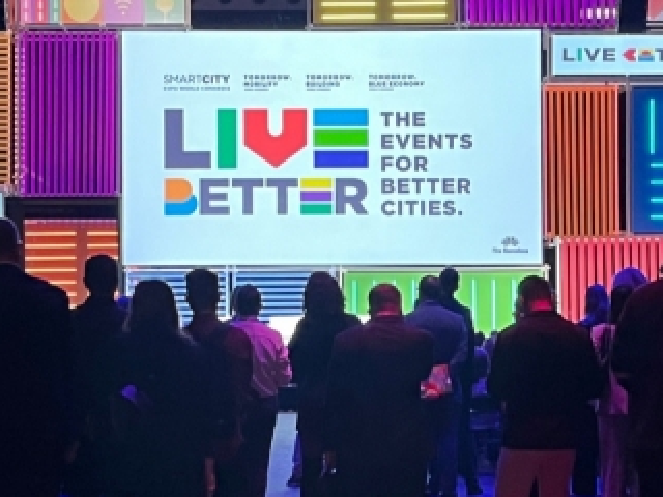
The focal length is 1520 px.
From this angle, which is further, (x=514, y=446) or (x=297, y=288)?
(x=297, y=288)

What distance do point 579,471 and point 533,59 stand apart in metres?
5.31

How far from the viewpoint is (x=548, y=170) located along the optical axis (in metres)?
14.5

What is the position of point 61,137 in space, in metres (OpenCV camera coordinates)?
(-2.56, -1.05, 14.39)

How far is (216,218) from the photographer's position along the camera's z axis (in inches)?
563

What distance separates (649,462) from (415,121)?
9.60m

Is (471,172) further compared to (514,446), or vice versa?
(471,172)

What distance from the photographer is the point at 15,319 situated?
524 cm

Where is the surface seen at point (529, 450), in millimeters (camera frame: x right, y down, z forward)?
(838, 856, 6458)

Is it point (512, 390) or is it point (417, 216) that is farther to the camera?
point (417, 216)

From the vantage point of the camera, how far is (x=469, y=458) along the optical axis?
10391mm

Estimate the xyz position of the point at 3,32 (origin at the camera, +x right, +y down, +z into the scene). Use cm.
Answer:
(-312, -206, 1443)

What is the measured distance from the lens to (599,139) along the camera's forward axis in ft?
47.9

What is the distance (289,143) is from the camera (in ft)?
47.1

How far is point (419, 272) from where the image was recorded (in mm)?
14339

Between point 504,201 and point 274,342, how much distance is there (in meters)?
6.89

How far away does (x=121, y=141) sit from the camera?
14355mm

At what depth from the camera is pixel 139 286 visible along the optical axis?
5573 millimetres

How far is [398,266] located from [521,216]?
4.13ft

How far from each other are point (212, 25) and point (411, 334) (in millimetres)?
11499

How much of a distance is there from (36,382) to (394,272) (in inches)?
364
